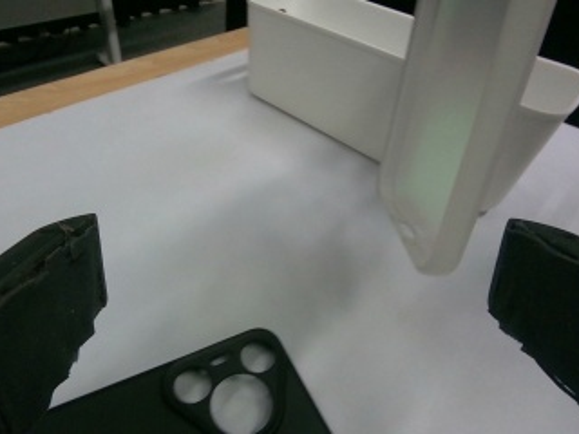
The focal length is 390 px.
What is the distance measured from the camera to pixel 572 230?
1.061ft

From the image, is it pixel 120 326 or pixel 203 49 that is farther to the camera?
pixel 203 49

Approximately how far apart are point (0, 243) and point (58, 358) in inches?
8.90

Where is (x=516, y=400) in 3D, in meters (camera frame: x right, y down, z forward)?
(0.120, 0.098, 0.216)

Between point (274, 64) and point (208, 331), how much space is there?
10.24 inches

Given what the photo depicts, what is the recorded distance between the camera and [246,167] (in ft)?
1.08

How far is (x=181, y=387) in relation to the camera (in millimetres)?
186

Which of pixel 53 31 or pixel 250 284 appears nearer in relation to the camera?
pixel 250 284

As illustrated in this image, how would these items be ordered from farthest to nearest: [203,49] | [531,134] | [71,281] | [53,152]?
[203,49] → [53,152] → [531,134] → [71,281]

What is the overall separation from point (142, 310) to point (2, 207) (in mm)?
139

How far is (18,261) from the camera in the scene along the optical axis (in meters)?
0.06

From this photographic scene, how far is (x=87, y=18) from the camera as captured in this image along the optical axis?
1.85m

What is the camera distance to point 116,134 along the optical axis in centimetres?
34.2

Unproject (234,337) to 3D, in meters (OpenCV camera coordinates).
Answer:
(-0.030, 0.064, 0.207)

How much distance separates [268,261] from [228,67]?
29.5 centimetres

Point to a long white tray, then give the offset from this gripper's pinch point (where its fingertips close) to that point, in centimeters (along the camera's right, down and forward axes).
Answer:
(312, 82), offset (1.8, -12.8, 23.8)

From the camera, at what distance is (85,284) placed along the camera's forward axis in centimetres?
7.8

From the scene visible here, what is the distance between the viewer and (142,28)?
211.1 cm

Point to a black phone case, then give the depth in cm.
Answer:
[239, 400], 19.1 cm
